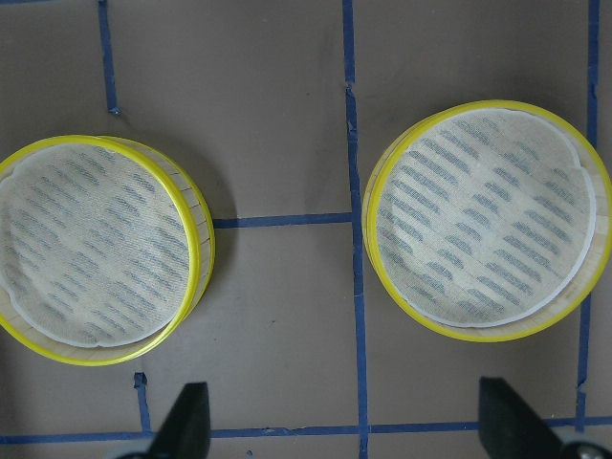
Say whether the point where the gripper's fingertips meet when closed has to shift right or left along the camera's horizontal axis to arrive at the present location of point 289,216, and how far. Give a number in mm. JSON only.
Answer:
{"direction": "left", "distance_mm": 32}

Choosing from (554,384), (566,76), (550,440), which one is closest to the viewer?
(550,440)

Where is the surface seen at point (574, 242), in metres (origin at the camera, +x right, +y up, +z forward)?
(0.261, -0.013, 0.435)

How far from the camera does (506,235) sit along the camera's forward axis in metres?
0.440

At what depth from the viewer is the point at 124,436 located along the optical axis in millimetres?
514

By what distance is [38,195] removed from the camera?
44.0cm

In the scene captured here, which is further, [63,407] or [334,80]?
[63,407]

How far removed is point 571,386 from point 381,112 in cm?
36.4

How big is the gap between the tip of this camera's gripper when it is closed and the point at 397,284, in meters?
0.292

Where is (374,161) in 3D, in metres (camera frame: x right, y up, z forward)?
(0.069, 0.071, 0.460)

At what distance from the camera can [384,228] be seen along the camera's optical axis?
0.439m

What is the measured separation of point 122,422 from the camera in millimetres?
511

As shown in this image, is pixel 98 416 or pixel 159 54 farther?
pixel 98 416

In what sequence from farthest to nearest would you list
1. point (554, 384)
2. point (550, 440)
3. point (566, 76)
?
1. point (554, 384)
2. point (566, 76)
3. point (550, 440)

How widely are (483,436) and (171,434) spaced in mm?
97

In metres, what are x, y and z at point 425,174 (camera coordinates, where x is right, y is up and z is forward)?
(0.114, 0.054, 0.433)

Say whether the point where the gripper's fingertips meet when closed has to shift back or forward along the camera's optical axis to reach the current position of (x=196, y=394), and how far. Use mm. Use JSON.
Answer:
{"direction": "back", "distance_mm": 25}

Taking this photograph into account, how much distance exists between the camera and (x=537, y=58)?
1.440ft

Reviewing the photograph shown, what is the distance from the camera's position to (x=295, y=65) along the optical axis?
1.469 ft

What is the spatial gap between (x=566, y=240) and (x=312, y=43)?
0.318 meters

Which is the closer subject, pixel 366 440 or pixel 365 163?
pixel 365 163

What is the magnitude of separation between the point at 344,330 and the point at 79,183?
31.2cm

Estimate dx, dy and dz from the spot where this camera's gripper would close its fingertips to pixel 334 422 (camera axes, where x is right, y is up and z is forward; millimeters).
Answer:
(18, -160, 341)

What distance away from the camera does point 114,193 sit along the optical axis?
442 millimetres

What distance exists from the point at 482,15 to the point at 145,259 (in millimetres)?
413

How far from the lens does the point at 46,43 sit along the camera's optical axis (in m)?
0.453

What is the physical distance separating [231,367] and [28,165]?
29.2 centimetres
